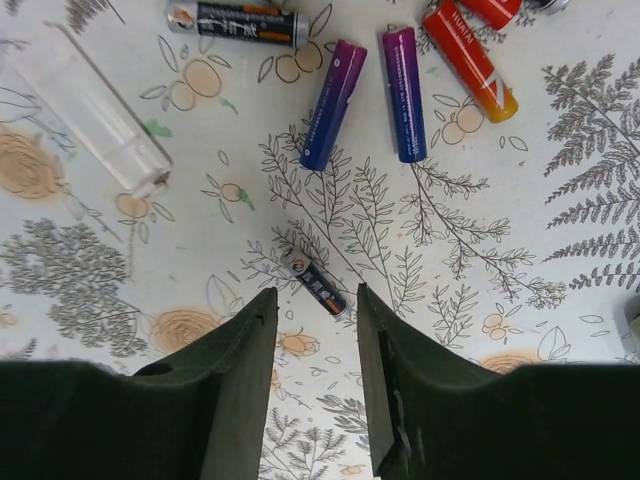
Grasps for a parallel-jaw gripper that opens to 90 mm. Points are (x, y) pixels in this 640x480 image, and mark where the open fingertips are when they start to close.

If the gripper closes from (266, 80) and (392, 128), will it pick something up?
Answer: No

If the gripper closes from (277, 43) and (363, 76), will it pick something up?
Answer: No

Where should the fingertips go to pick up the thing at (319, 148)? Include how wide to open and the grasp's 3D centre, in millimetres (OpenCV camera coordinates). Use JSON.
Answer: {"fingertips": [[315, 179], [356, 16]], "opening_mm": 56, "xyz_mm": [5, -48, 136]}

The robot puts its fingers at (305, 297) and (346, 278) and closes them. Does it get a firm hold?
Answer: Yes

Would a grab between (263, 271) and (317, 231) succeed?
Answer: No

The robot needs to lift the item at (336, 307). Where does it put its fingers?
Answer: [[284, 301], [351, 251]]

